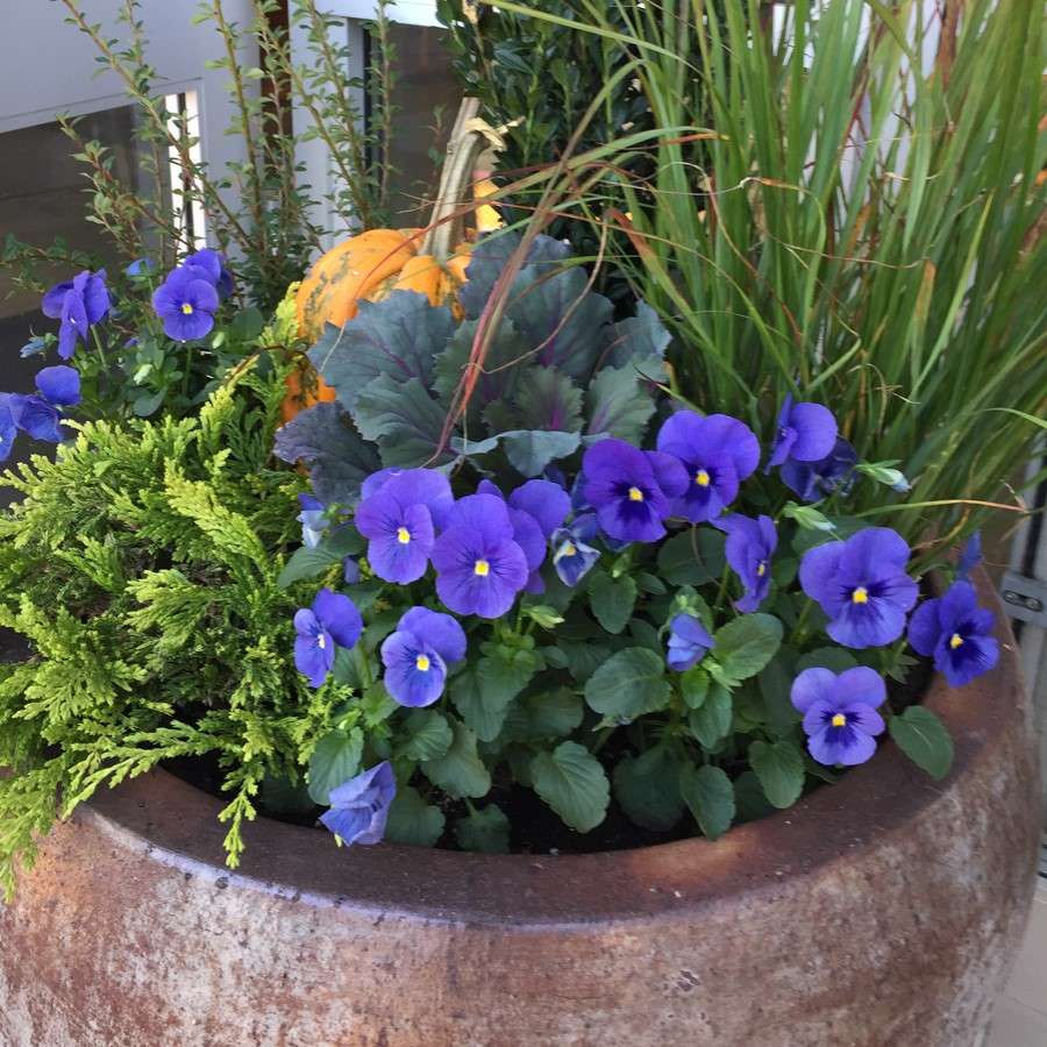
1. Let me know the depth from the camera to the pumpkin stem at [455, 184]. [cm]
The pumpkin stem at [455, 184] is at a depth of 111.2 centimeters.
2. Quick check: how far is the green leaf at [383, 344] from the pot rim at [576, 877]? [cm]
The green leaf at [383, 344] and the pot rim at [576, 877] sit about 31.3 centimeters from each other.
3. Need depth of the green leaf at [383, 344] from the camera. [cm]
The camera sees the green leaf at [383, 344] at a depth of 100.2 centimeters.
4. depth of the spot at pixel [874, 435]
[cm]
From the lens, the spot at pixel [874, 435] is about 99.1 centimeters away.
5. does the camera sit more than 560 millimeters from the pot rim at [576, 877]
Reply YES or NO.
YES
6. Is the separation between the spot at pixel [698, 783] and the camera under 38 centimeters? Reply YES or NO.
NO
